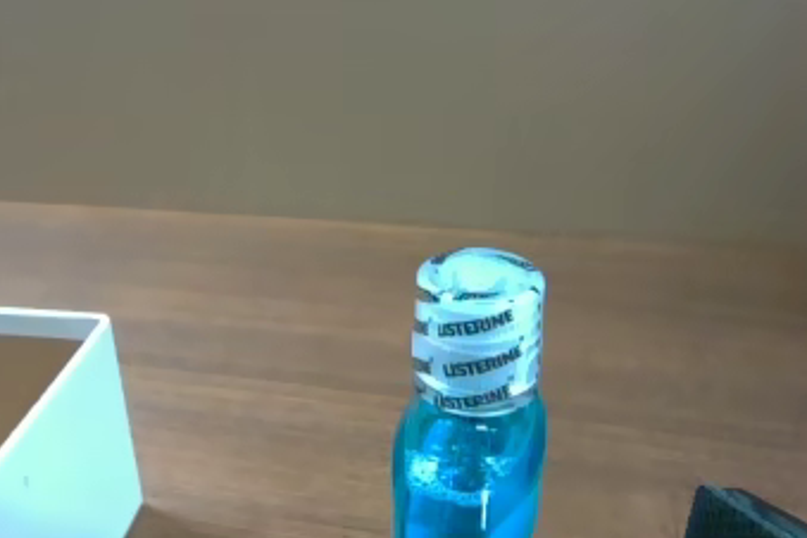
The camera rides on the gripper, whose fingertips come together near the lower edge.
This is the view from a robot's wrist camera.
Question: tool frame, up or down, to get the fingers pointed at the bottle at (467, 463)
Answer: down

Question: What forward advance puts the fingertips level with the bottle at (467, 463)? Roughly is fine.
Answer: 0.07 m

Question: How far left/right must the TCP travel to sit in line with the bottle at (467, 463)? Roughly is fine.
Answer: 0.03 m to the right

